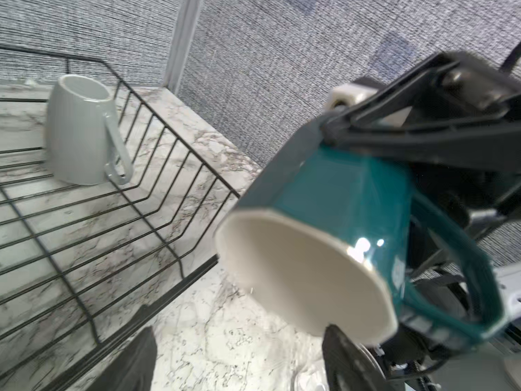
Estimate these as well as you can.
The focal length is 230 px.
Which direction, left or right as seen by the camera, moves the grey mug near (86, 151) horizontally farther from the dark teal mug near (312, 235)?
Left
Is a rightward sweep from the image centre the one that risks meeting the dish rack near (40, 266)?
No
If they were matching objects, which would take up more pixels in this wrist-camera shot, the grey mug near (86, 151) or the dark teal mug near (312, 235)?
The dark teal mug
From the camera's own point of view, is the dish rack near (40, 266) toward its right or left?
Left
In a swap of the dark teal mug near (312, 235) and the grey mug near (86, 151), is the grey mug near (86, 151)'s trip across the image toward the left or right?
Right
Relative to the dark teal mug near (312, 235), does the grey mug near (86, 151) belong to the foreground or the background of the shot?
The background
